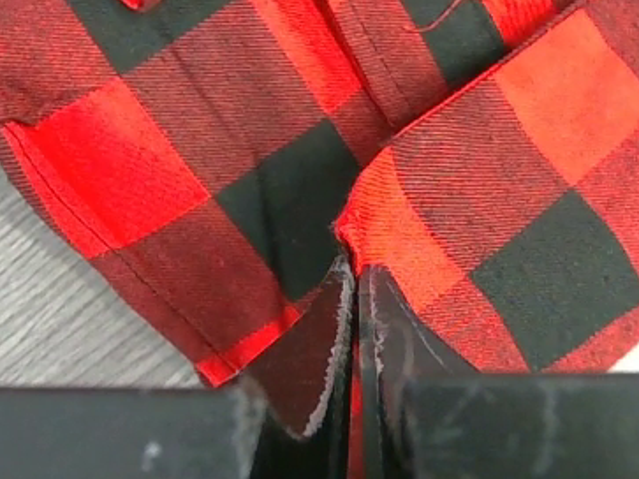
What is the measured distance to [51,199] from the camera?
17.2 cm

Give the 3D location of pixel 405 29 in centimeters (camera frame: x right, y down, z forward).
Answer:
(2.4, -5.9, 19.0)

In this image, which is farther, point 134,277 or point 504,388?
point 134,277

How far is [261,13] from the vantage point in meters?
0.185

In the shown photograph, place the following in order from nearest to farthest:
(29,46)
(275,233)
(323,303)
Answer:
(323,303), (29,46), (275,233)

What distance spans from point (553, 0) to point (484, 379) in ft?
0.623

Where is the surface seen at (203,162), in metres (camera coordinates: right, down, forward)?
(-0.031, -0.021, 0.187)

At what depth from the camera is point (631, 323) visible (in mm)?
175

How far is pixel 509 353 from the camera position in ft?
0.557

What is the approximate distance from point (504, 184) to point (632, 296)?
4.5 cm

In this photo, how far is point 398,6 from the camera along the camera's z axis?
0.189 m

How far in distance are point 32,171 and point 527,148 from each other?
4.88 inches

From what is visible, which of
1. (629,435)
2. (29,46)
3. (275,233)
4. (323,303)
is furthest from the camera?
(275,233)

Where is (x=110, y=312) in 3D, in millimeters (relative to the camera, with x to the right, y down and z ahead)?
(-58, 20, 201)

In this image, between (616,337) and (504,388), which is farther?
(616,337)

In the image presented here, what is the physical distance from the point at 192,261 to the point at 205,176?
0.075 feet

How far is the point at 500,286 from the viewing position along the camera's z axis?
0.558 ft

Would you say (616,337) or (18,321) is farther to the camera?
(18,321)

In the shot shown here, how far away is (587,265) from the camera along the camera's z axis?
17.3 centimetres

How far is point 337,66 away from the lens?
0.627ft

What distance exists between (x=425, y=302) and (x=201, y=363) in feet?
0.218

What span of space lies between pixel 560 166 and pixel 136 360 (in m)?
0.129

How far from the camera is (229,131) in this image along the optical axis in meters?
0.187
